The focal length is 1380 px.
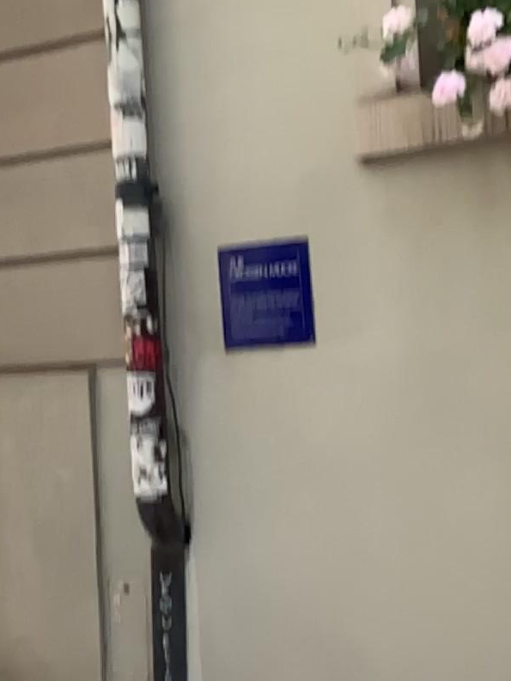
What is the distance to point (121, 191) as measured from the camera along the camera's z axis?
379 centimetres

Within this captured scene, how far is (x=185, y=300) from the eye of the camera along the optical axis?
12.3ft

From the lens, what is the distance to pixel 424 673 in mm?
3433

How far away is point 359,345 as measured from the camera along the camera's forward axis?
352 cm

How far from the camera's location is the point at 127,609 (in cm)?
386

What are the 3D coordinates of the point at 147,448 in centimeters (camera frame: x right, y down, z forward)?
(-29, 29, 370)

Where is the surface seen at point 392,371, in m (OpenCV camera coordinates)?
(0.34, 0.07, 3.47)

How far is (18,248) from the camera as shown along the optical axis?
13.3 feet

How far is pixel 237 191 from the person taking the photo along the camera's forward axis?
3.69 m

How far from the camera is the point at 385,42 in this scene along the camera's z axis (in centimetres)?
347

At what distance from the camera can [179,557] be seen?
372 centimetres
